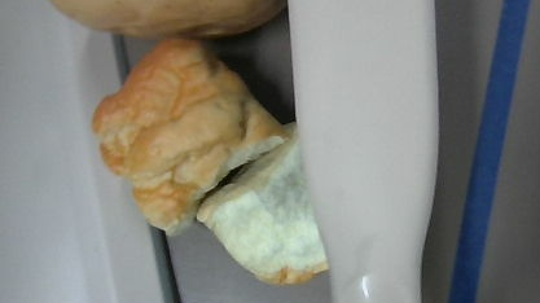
The orange-brown crusty chunk at pixel (183, 122) width? Reply in plain English.

Maybe 52 mm.

